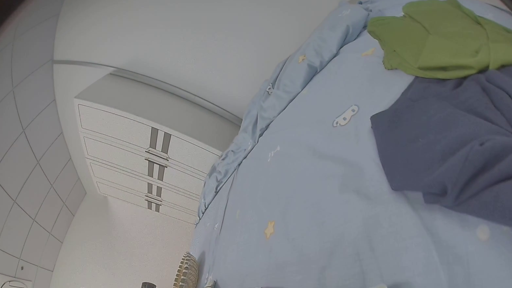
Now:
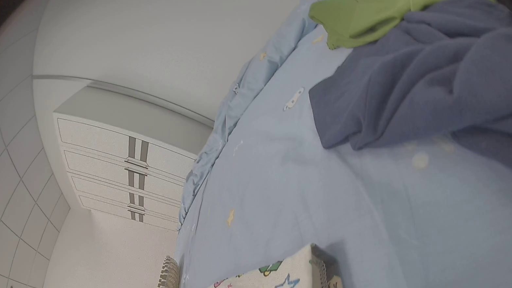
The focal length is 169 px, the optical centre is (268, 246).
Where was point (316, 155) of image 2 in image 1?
[381, 193]
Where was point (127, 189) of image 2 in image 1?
[146, 178]
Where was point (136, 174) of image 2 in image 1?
[156, 165]
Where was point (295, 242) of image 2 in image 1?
[356, 277]
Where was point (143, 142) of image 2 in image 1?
[166, 134]
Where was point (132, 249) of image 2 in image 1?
[146, 238]
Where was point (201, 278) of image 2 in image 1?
[230, 283]
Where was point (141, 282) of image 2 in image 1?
[153, 270]
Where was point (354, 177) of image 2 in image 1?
[422, 230]
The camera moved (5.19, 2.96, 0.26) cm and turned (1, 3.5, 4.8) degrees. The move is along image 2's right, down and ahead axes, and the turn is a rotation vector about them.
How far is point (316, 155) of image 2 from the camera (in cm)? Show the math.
Same point in image 1: (381, 193)
Lens distortion: too large to triangulate
Depth by eye ≈ 15.1 cm
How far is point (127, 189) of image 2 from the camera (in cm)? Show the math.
Same point in image 1: (146, 178)
Lens distortion: too large to triangulate
Depth by eye ≈ 150.6 cm
